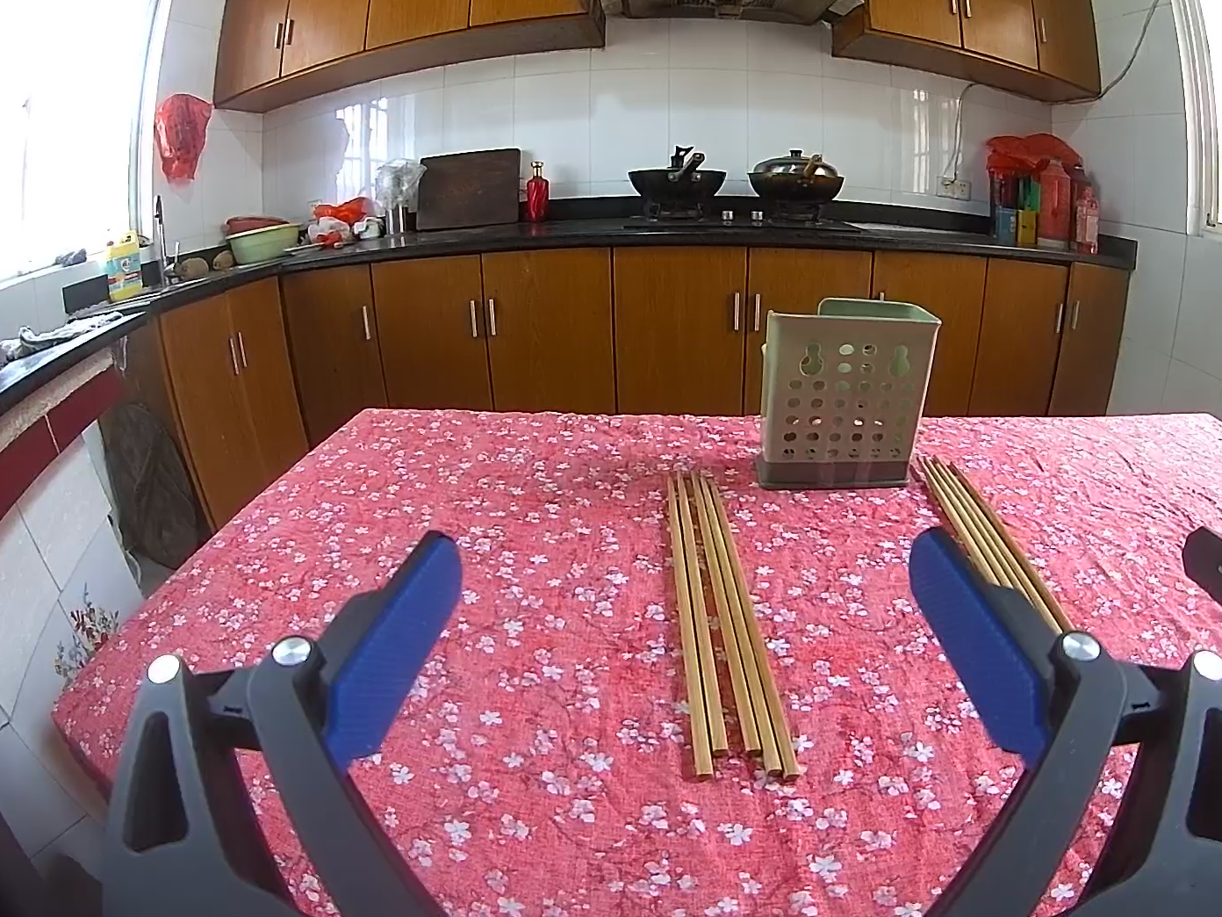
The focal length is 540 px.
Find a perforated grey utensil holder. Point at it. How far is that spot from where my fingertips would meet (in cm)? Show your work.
Where the fingertips would meet: at (687, 527), depth ≈ 13.1 cm
Perforated grey utensil holder: at (849, 370), depth ≈ 38.8 cm
Forward = object depth - fingertip depth = 38.8 - 13.1 = 25.7 cm
Right of the fingertips ≈ 11.9 cm
Down from the fingertips ≈ -4.7 cm
Distance = √(forward² + right² + down²) = √(25.7² + 11.9² + (-4.7)²) = 28.7 cm
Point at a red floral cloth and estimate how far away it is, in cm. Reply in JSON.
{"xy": [527, 778], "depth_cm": 17.8}
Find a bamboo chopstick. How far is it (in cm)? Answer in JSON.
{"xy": [673, 509], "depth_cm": 38.7}
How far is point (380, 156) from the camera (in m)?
1.803
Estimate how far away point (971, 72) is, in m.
1.673
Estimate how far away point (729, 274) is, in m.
1.484
